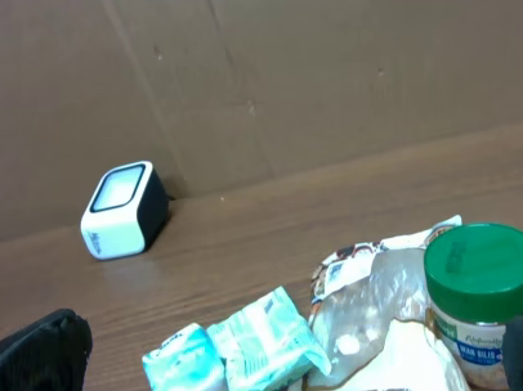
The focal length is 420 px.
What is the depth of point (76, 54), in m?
0.60
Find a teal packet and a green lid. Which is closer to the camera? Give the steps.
Teal packet: at (269, 347), depth ≈ 30.7 cm
Green lid: at (483, 264), depth ≈ 23.8 cm
Compare the depths: 23.8 < 30.7
Answer: green lid
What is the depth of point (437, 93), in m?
0.57
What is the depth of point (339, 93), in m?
0.58
